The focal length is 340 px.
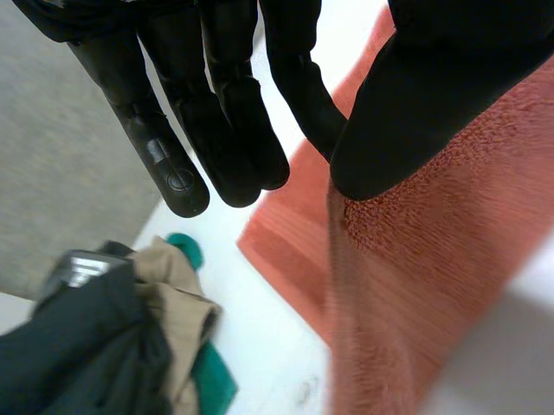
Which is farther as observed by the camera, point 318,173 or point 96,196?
point 96,196

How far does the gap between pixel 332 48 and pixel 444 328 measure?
396 mm

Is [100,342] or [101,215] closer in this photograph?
[100,342]

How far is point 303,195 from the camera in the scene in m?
0.363

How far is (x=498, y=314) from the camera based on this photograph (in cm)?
18.8

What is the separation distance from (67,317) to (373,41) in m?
0.424

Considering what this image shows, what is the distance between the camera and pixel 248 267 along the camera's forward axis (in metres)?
0.374

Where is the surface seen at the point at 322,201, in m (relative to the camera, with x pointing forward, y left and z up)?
(0.339, -0.044, 0.009)

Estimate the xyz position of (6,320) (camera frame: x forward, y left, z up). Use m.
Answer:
(0.588, 0.474, -0.192)

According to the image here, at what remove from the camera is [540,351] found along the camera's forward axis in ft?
0.554

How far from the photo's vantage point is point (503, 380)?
0.567 ft

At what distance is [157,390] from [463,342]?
255 mm

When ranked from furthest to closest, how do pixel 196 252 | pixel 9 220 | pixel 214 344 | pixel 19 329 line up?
pixel 9 220, pixel 196 252, pixel 214 344, pixel 19 329

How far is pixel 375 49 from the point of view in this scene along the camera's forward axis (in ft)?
1.266

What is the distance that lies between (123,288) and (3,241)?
0.468m

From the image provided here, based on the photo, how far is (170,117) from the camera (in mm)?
697

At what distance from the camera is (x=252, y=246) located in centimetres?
38.5

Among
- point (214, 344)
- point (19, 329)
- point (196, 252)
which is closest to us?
point (19, 329)

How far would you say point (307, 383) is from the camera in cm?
25.3

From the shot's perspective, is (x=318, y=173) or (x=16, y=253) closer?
(x=318, y=173)

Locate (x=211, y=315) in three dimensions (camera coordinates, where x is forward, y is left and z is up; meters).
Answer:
(0.362, 0.071, -0.112)

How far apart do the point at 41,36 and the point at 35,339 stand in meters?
0.527

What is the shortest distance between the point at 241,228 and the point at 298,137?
5.26 inches
